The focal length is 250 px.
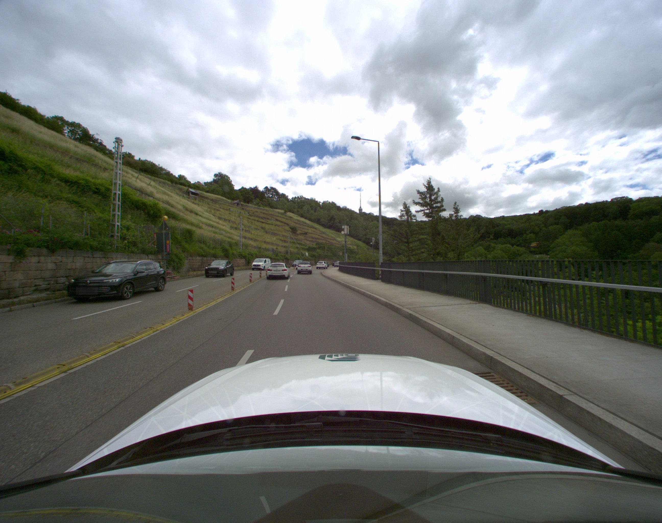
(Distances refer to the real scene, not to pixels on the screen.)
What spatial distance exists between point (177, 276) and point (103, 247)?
7.69 m

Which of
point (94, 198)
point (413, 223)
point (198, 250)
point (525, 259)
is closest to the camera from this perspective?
point (525, 259)

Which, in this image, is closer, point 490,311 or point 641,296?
point 641,296

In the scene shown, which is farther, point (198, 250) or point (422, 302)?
point (198, 250)

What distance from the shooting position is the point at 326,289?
13.6 metres

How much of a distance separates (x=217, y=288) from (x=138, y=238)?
9.11m

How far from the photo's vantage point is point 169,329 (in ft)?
19.5

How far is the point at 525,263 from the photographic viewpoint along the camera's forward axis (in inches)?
243

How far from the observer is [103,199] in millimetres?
19405

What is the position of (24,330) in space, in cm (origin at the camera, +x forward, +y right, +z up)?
(605, -759, -170)

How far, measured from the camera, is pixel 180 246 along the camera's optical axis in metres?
23.9

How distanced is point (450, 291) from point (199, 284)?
15.4m

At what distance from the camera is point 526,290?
6.14m

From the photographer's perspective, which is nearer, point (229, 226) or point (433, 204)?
point (433, 204)

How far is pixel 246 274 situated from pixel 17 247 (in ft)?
63.9

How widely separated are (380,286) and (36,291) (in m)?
14.6

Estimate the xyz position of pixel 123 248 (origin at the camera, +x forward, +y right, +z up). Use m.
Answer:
(16.28, -13.95, 0.78)

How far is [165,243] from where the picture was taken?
18826 millimetres

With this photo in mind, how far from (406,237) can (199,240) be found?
84.0 ft

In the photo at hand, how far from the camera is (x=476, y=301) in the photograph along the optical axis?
25.1ft

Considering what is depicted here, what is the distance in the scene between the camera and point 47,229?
11.1 meters

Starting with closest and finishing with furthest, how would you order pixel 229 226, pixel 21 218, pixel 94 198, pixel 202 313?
pixel 202 313 → pixel 21 218 → pixel 94 198 → pixel 229 226

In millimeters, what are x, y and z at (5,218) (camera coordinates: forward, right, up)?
(9294, -12401, 1524)
